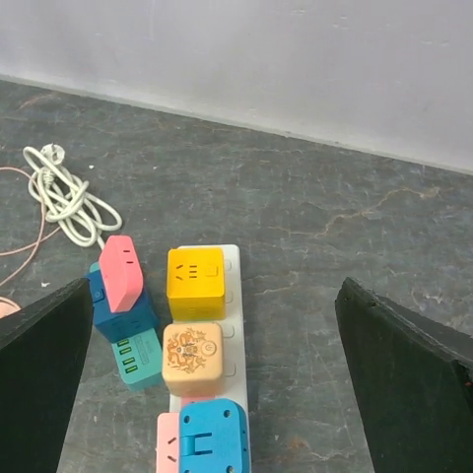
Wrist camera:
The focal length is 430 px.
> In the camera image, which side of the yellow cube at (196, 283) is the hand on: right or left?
Right
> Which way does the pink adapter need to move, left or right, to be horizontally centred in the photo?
Right
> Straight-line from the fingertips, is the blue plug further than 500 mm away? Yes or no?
No
